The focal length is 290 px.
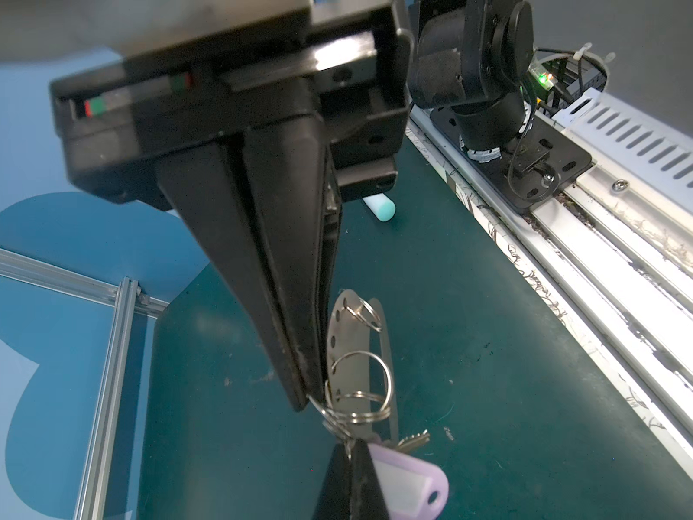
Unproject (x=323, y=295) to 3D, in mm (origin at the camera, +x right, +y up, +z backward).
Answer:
(-7, -11, -92)

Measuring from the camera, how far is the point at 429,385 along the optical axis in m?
0.28

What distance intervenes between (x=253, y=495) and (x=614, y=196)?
485mm

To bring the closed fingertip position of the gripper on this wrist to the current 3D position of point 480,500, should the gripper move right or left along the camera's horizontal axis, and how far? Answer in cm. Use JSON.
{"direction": "right", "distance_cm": 10.8}

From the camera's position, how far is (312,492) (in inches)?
11.90

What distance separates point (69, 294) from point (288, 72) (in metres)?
0.77

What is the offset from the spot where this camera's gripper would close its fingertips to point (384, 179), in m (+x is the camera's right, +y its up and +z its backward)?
(0.016, 0.090, -0.033)

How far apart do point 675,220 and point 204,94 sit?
317mm

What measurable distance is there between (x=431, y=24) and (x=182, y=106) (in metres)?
0.24

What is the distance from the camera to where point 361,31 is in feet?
0.27

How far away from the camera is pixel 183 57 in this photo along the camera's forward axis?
0.08 metres

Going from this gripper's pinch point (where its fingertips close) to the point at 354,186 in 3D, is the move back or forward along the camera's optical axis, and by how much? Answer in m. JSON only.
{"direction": "forward", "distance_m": 0.035}

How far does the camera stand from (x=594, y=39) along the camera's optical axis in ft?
1.06

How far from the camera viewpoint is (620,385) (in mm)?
200

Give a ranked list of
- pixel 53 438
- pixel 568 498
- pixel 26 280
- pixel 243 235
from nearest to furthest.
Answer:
pixel 243 235 → pixel 568 498 → pixel 53 438 → pixel 26 280

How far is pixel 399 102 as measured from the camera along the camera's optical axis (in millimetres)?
92

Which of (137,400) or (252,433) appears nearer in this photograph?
(252,433)

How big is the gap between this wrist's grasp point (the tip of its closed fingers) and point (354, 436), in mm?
7

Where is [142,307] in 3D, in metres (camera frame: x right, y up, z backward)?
(-0.481, -0.106, -0.682)

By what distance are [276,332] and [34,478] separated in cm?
63.4

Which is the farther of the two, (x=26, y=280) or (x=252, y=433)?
(x=26, y=280)

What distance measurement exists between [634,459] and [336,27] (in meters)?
0.28

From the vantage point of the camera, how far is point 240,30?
7.8 centimetres

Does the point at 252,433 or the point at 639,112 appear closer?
the point at 639,112

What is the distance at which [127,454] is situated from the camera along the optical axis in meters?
0.51

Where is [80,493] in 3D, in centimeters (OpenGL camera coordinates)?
(-43.5, -35.4, -44.2)

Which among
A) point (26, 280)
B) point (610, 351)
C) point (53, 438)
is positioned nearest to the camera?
point (610, 351)
